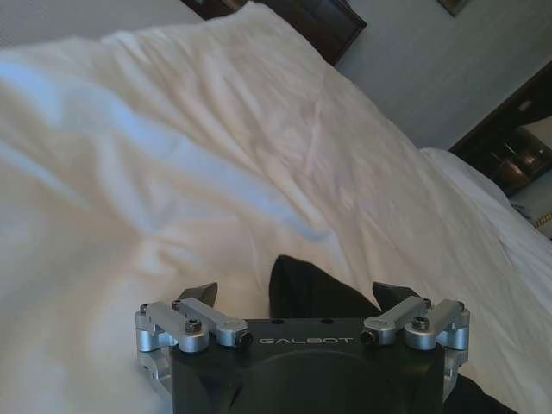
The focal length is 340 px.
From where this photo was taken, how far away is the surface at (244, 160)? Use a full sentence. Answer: The surface at (244, 160) lies at roughly 13.5 in from the camera.
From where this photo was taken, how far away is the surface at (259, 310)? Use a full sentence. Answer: The surface at (259, 310) lies at roughly 9.3 in from the camera.
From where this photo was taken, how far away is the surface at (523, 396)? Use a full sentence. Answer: The surface at (523, 396) lies at roughly 17.1 in from the camera.
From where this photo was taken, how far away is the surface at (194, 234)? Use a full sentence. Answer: The surface at (194, 234) lies at roughly 9.9 in from the camera.
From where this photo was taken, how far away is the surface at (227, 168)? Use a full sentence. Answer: The surface at (227, 168) lies at roughly 12.2 in from the camera.
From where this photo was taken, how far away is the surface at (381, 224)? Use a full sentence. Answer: The surface at (381, 224) lies at roughly 19.8 in from the camera.
